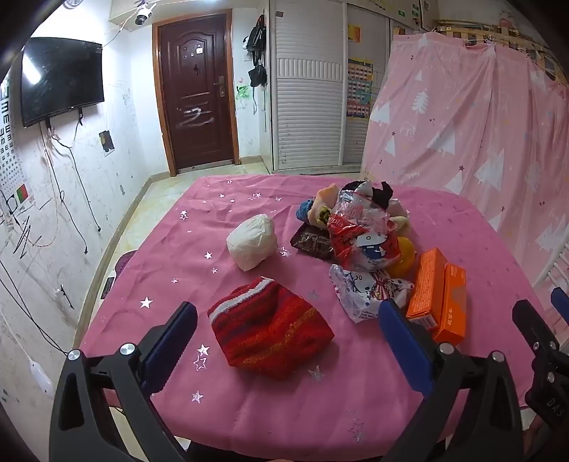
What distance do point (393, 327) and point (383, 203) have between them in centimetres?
16.7

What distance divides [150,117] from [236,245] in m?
2.709

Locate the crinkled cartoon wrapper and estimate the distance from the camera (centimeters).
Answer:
(362,290), 16.6 centimeters

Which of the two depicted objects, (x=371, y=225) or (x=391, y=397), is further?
(x=371, y=225)

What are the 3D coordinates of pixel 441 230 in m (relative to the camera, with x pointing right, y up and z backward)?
(0.234, 0.018, -0.270)

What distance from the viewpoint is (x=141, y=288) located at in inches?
7.40

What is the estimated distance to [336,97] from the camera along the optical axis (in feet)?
5.837

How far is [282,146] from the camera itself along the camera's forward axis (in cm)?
201.1

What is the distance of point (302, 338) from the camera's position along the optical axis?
13.6 cm

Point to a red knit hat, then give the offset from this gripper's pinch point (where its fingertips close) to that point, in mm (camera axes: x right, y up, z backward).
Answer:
(270, 334), offset (-10, -27, -6)

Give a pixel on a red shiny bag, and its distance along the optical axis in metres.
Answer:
[359, 238], 0.172 metres

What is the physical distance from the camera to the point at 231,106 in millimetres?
2105

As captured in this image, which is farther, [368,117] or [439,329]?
[368,117]

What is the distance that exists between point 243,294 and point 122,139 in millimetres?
2356

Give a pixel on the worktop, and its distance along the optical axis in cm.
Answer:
(355,408), 10.9 cm

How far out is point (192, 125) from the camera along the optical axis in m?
2.167

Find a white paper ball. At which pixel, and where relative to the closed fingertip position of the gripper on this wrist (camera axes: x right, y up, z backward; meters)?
(252,242), offset (-0.030, 0.035, -0.064)

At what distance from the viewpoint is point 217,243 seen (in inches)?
9.65

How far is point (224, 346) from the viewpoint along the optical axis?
0.130 meters

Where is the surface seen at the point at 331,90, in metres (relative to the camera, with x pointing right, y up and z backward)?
(0.442, 1.475, -1.721)

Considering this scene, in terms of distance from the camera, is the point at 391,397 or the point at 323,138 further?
the point at 323,138

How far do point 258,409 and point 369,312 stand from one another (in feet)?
0.348
